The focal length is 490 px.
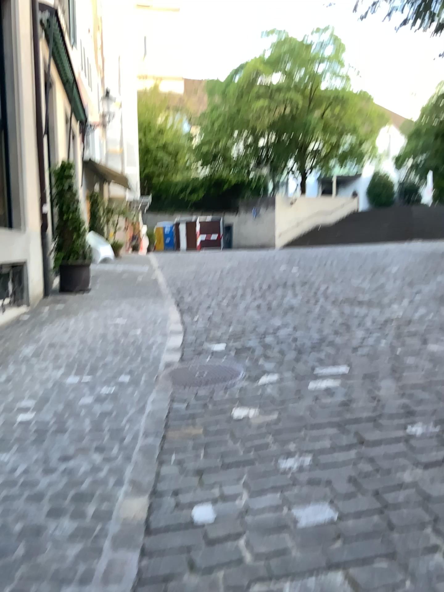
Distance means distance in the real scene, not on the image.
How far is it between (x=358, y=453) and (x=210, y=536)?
3.46 feet

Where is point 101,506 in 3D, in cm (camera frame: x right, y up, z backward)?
(-55, -99, -224)

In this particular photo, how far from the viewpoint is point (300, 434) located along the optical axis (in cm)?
296

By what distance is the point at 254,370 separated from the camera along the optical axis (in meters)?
4.36

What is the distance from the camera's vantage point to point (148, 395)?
12.2 feet

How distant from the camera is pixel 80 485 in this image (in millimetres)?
2416

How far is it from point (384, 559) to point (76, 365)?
124 inches

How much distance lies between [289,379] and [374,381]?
672 millimetres

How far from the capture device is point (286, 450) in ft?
9.05

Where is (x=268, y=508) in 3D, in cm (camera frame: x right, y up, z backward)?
(21, -98, -220)

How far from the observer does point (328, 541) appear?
1979 mm

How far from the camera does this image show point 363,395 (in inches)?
140

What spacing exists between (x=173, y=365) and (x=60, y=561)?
273 centimetres

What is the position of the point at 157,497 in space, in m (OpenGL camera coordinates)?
(-0.30, -0.99, -2.33)

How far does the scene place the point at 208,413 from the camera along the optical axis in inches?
132

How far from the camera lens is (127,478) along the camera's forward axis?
2500 millimetres

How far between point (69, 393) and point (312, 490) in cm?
208
